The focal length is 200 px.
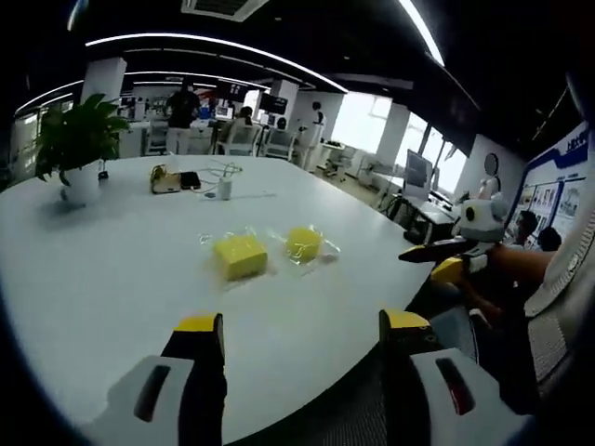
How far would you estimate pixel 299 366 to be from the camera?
219 millimetres

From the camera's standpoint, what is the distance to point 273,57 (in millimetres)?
3297

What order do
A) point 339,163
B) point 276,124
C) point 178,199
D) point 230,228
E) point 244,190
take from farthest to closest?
1. point 339,163
2. point 276,124
3. point 244,190
4. point 178,199
5. point 230,228

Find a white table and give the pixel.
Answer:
(112, 279)

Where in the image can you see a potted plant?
[76,149]

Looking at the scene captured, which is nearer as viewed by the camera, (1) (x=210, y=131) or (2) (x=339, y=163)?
(1) (x=210, y=131)

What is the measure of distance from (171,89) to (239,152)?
455.1cm

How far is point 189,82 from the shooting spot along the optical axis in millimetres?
1898

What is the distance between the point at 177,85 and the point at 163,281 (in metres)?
6.742

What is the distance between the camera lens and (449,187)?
11.485ft

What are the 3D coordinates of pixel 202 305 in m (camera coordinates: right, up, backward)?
(-0.156, -0.130, -0.262)

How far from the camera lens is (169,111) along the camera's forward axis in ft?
6.609

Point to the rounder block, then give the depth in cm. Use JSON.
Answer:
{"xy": [304, 243], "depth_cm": 43.5}

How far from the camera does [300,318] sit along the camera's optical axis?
0.980ft

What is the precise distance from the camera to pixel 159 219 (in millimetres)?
404

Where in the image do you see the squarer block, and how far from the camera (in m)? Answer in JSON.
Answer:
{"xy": [241, 255], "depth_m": 0.333}

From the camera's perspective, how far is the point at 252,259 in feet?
1.128

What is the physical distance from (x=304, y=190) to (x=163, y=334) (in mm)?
768

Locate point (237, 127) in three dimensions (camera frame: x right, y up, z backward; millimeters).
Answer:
(-881, 1310, -2398)

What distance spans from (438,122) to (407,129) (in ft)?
14.418

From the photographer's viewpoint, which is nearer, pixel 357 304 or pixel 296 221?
pixel 357 304
